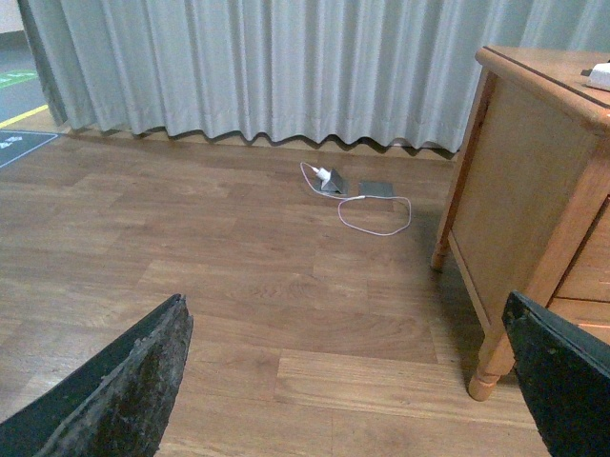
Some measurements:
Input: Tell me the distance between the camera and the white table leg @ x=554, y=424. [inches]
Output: This image doesn't seem to have a white table leg in it.
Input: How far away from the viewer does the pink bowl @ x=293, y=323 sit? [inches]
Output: There isn't a pink bowl in this view.
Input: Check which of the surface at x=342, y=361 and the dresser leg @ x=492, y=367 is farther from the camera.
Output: the surface at x=342, y=361
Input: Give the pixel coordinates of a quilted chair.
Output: The camera can't see the quilted chair from here.
